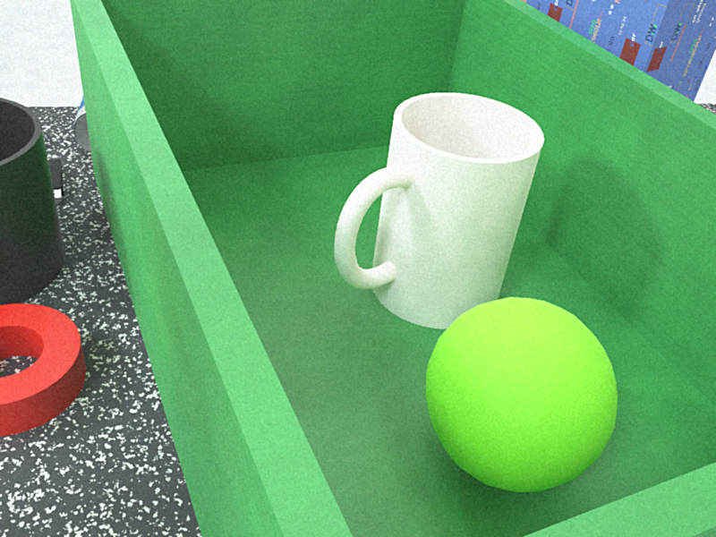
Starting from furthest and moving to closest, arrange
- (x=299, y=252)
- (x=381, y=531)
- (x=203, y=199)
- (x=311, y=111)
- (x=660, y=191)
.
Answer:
1. (x=311, y=111)
2. (x=203, y=199)
3. (x=299, y=252)
4. (x=660, y=191)
5. (x=381, y=531)

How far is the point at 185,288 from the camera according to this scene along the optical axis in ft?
0.659

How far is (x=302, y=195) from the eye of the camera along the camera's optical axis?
1.512 ft

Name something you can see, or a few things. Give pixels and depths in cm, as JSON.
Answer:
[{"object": "mug", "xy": [443, 207], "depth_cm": 32.9}]

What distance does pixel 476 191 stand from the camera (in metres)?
0.322

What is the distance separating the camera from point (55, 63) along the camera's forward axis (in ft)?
7.349

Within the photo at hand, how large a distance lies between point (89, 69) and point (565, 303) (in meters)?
0.278

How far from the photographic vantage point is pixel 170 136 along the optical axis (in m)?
0.451

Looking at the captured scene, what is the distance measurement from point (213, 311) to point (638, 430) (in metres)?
0.227

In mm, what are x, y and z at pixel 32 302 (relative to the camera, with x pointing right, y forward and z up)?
(-164, 362, -17)

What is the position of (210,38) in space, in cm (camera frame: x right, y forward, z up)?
(-8.7, 42.4, 13.6)

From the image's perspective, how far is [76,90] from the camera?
6.923 ft

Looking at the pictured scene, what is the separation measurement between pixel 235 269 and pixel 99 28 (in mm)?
138

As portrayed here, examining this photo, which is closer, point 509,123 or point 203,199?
point 509,123

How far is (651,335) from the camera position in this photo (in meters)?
0.379

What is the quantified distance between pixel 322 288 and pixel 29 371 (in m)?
0.151

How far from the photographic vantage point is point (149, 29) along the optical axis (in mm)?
406

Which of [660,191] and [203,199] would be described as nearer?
[660,191]
